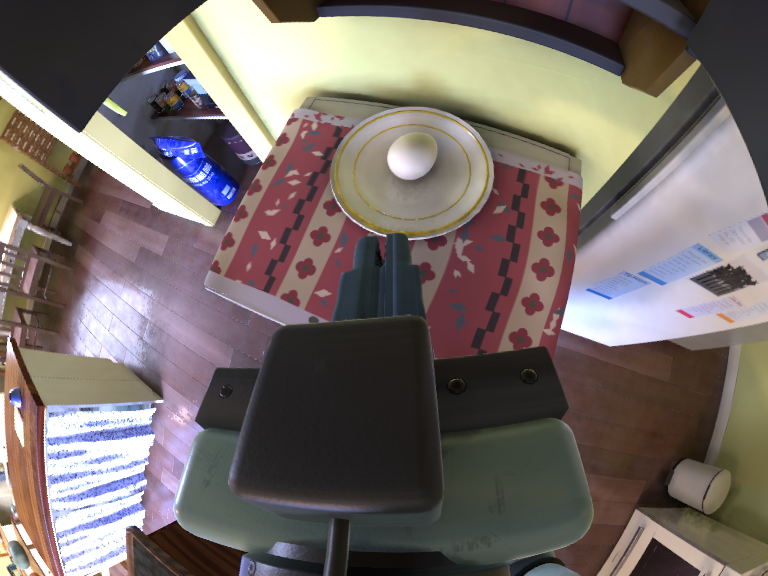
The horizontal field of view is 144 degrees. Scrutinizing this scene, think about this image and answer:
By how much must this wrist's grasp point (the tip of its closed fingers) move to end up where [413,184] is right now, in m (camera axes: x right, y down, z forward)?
(0.028, -0.085, 0.126)

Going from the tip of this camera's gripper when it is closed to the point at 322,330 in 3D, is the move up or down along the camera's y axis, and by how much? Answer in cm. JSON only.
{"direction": "down", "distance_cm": 2.4}

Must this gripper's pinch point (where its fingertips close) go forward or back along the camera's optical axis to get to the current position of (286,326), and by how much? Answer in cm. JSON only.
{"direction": "back", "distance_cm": 9.9}

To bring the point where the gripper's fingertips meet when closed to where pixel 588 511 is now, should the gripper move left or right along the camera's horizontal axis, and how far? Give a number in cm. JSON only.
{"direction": "right", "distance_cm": 3.8}

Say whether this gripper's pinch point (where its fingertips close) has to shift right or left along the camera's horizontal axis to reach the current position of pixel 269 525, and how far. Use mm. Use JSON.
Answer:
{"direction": "left", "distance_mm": 23}

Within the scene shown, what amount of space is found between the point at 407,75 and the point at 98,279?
281.9cm

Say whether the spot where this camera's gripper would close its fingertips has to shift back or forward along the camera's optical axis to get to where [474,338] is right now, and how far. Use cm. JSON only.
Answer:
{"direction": "forward", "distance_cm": 9.0}

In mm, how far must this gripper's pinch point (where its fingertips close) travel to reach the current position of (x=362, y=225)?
118

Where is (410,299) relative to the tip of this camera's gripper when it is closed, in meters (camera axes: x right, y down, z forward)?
(0.008, 0.020, -0.050)

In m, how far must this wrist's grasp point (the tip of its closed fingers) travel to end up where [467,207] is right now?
0.14

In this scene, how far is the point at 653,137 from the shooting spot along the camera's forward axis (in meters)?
0.30

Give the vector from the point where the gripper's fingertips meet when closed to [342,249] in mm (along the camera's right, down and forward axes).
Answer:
(-40, -20, 124)

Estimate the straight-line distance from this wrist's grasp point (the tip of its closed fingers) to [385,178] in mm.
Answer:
161

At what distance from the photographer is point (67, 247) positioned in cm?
195.7

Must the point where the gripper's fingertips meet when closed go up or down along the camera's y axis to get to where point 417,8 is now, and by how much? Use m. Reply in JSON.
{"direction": "up", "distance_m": 0.188}

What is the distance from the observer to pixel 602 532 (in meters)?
0.96

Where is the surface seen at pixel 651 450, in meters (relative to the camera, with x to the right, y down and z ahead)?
(1.452, 0.882, 1.031)

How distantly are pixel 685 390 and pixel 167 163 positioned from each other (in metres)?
3.13

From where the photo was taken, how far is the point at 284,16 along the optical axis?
0.496 ft

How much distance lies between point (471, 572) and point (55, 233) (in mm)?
3927
